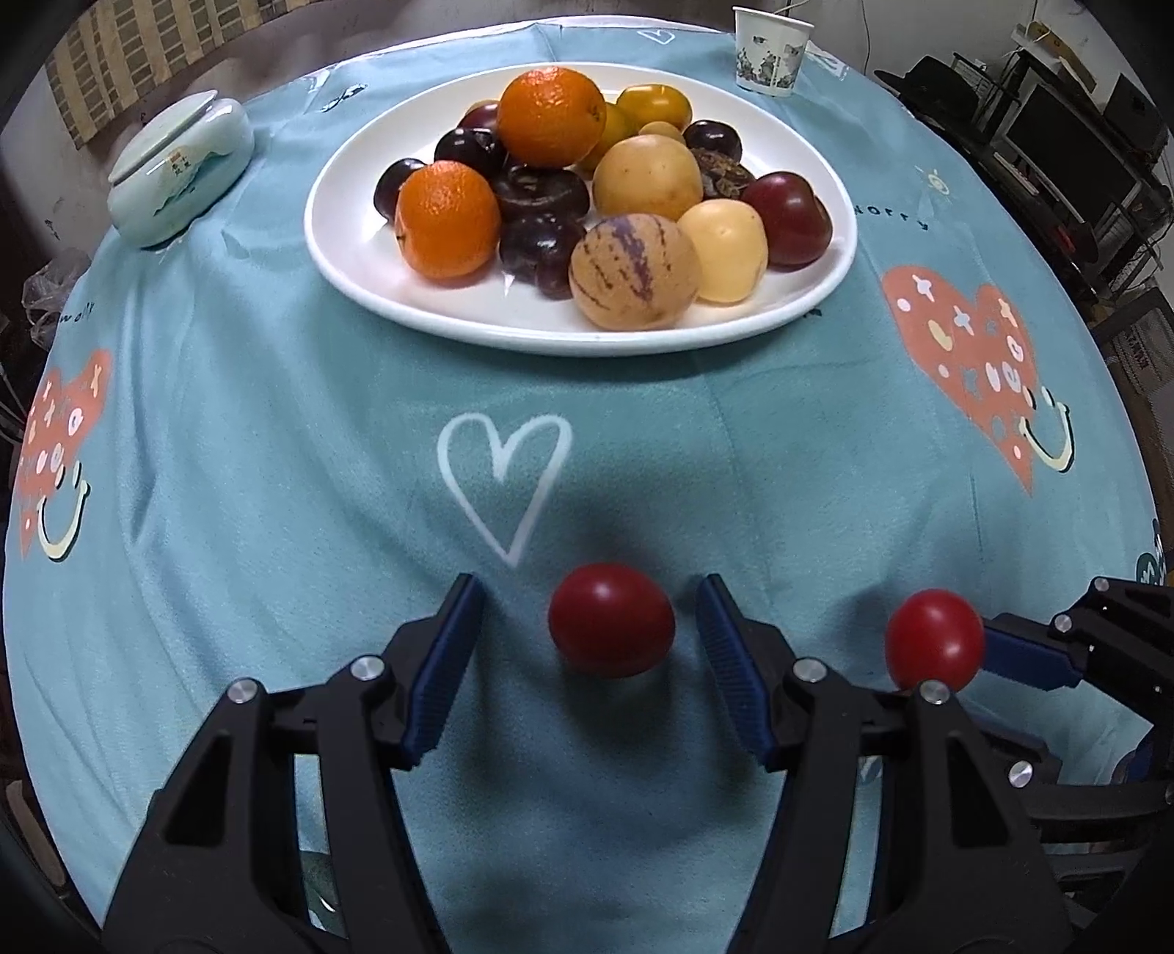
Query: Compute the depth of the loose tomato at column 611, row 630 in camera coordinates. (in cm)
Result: 10.2
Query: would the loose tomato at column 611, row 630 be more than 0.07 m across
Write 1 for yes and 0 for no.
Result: 0
